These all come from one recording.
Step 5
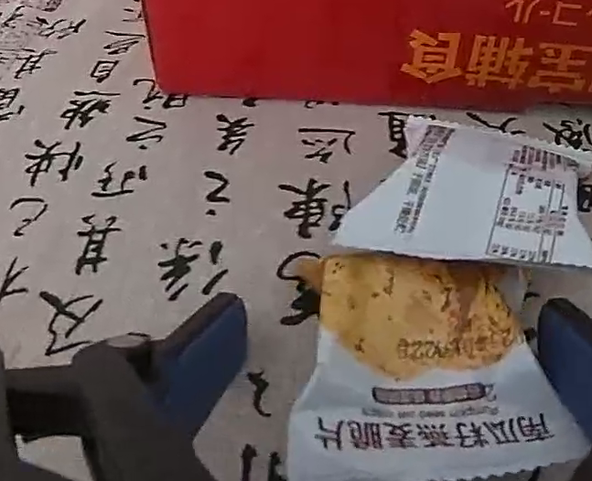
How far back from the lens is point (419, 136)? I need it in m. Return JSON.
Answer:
{"answer_m": 0.184}
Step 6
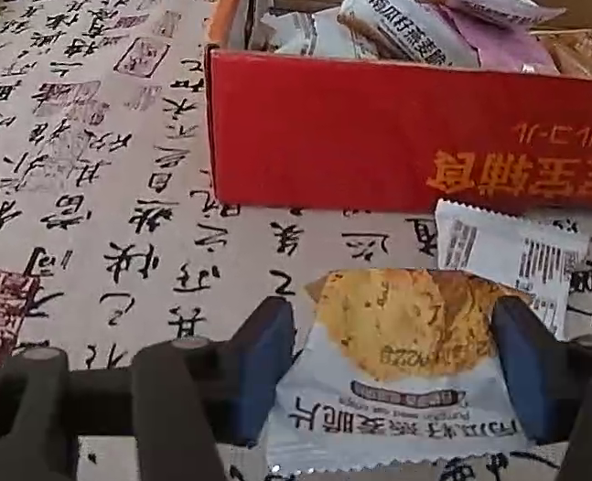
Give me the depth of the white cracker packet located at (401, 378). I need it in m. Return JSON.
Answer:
{"answer_m": 0.128}
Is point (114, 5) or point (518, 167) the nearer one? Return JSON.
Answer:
{"answer": "point (518, 167)"}
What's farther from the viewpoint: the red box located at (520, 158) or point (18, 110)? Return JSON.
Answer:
{"answer": "point (18, 110)"}
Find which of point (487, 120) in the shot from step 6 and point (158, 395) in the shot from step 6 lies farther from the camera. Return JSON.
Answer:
{"answer": "point (487, 120) in the shot from step 6"}
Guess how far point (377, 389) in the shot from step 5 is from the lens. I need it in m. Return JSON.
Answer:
{"answer_m": 0.131}
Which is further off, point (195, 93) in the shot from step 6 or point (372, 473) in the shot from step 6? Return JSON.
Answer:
{"answer": "point (195, 93) in the shot from step 6"}
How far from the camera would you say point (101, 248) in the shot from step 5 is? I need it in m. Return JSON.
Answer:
{"answer_m": 0.192}
